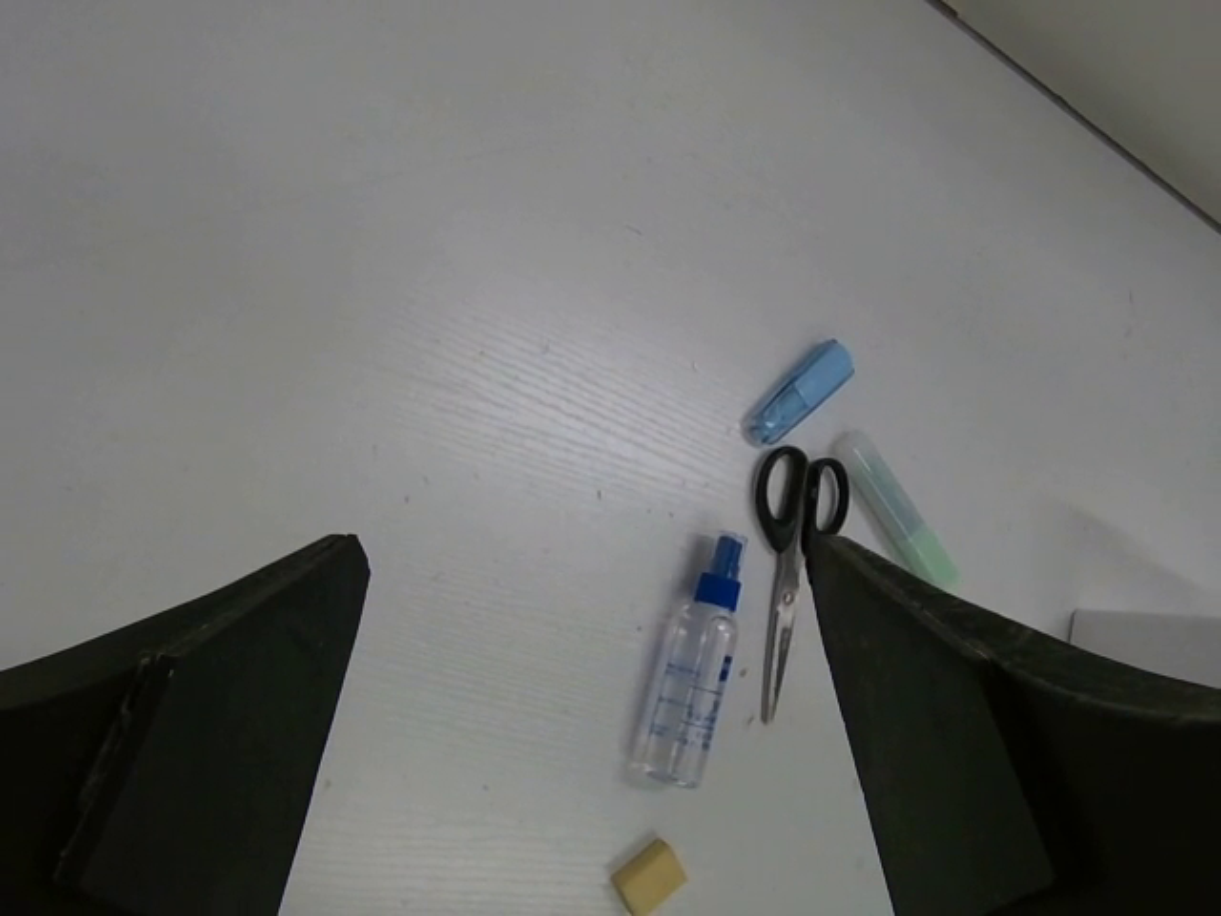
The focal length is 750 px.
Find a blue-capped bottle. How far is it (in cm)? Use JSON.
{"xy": [680, 714], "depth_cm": 37.3}
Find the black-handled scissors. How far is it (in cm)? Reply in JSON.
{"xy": [790, 529], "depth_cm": 42.9}
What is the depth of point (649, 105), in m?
0.419
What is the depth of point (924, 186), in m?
0.510
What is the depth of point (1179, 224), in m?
0.650
